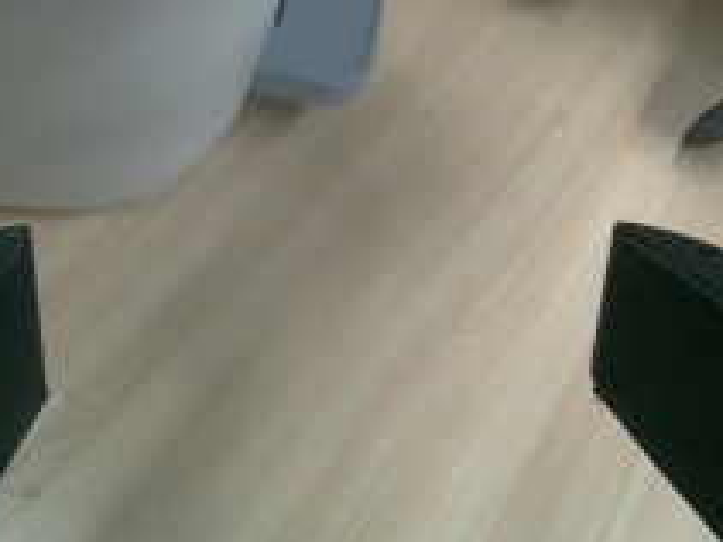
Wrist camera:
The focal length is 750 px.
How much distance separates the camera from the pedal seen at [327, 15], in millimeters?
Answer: Roughly 202 millimeters.
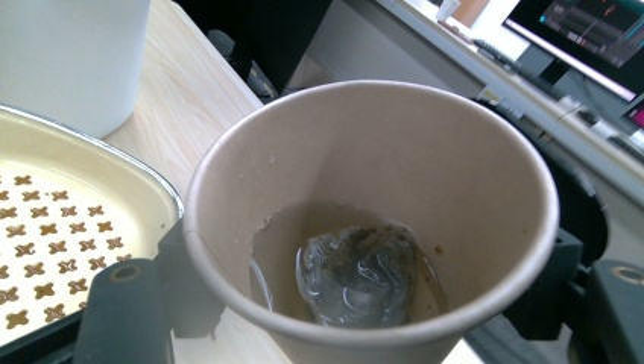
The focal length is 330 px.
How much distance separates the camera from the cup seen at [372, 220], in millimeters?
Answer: Roughly 129 millimeters.
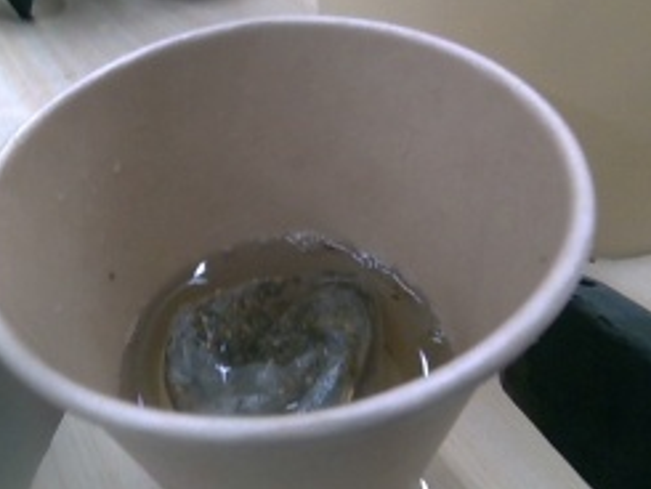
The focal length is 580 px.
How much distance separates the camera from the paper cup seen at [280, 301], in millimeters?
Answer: Roughly 99 millimeters.
